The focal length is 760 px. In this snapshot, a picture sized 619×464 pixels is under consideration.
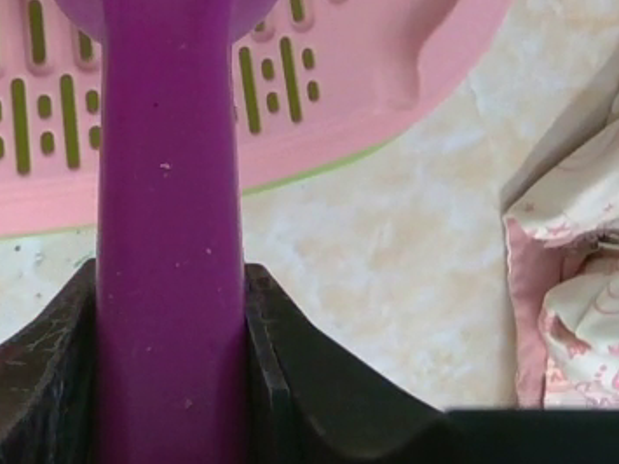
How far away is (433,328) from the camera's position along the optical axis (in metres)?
0.454

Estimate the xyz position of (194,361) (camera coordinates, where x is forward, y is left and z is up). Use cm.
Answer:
(10.8, 1.7, -1.8)

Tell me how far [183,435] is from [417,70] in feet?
0.487

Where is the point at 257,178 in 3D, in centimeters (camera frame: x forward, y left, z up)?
(23.1, 1.7, 1.6)

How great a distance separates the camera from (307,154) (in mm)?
234

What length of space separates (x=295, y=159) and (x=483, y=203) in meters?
0.212

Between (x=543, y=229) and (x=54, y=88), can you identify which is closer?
(x=54, y=88)

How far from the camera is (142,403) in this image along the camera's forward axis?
0.344 feet

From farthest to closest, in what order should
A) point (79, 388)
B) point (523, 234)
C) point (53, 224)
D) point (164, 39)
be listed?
point (523, 234), point (53, 224), point (164, 39), point (79, 388)

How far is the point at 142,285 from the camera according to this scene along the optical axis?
0.363 ft

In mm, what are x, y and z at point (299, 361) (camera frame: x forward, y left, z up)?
(95, 2, -16)

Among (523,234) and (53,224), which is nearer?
(53,224)

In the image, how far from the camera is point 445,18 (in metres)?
0.218

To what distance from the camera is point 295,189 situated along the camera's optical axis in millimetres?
361

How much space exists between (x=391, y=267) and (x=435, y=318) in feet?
0.177

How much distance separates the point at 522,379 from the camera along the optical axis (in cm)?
50.4

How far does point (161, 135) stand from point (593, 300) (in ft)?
1.140

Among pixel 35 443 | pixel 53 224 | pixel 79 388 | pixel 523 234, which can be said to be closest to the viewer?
pixel 35 443

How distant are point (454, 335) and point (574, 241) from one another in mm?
87

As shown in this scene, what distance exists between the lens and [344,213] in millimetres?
382

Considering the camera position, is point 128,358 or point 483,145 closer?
point 128,358

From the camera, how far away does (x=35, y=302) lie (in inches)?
12.88

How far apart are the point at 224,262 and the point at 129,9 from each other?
2.01 inches
